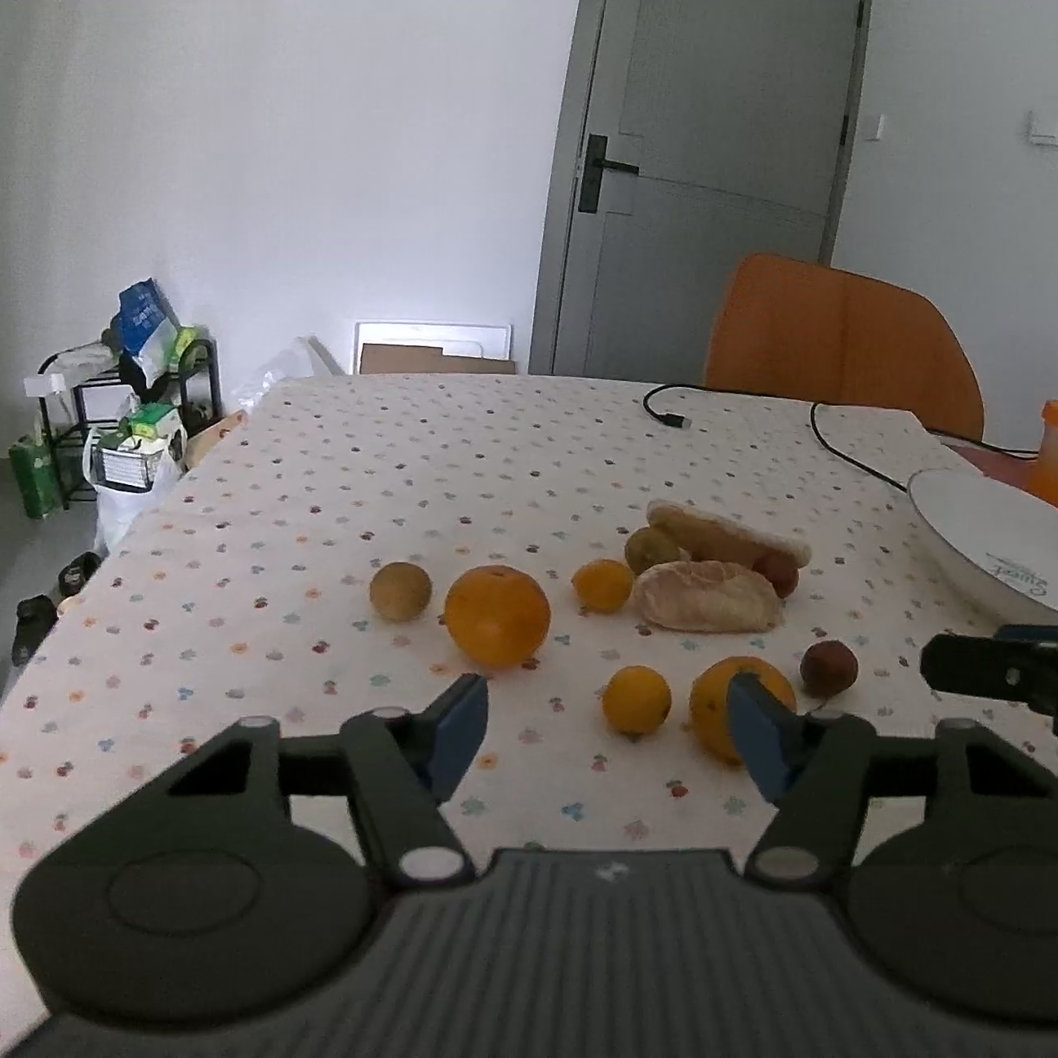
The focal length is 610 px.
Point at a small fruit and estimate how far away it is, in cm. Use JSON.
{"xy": [601, 584], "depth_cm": 27.8}
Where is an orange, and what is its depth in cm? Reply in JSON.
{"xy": [496, 610], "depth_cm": 22.8}
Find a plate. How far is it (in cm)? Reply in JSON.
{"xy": [1027, 562], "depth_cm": 38.6}
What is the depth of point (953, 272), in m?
1.18
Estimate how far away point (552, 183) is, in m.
1.47
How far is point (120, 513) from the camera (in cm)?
124.7
